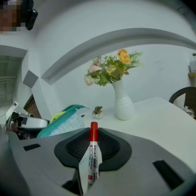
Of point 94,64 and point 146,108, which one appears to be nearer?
point 94,64

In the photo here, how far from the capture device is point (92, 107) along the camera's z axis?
2.386ft

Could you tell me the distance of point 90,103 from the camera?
0.721 m

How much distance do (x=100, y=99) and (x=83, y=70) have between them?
1.315 feet

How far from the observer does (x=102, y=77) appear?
26.0cm

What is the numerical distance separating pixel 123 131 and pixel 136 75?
2.047 ft

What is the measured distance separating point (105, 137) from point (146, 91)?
0.770 m

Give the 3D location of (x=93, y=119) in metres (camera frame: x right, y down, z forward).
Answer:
(-0.029, 0.163, 0.418)

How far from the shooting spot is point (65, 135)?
66 mm

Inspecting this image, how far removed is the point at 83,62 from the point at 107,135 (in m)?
0.762

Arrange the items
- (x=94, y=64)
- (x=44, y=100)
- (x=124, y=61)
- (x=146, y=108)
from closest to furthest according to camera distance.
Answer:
(x=124, y=61) < (x=94, y=64) < (x=146, y=108) < (x=44, y=100)

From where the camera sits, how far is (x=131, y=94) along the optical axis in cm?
62.3

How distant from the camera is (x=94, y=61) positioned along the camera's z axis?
25.3 cm

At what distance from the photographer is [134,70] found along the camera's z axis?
1.851 ft

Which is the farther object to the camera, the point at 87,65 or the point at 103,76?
the point at 87,65

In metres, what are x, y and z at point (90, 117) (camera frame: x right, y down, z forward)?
(-0.063, 0.167, 0.478)

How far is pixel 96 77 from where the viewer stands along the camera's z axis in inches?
10.08
